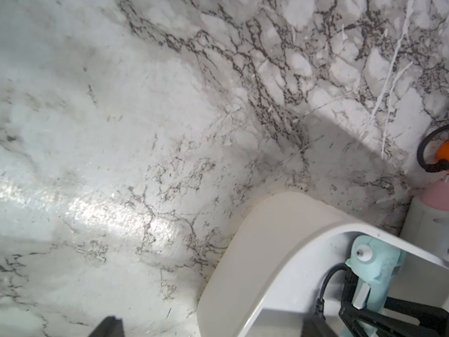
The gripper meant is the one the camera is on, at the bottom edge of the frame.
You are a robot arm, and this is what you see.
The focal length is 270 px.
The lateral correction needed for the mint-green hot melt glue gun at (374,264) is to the right.
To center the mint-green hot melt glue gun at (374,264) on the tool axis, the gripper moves 14.5 cm to the right and 8.8 cm down.
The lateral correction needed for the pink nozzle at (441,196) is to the right.
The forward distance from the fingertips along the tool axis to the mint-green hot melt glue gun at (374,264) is 12.0 cm.
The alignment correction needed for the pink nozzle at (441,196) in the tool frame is 22.8 cm to the right and 5.2 cm down.
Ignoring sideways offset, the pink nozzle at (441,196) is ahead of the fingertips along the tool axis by 16.9 cm.
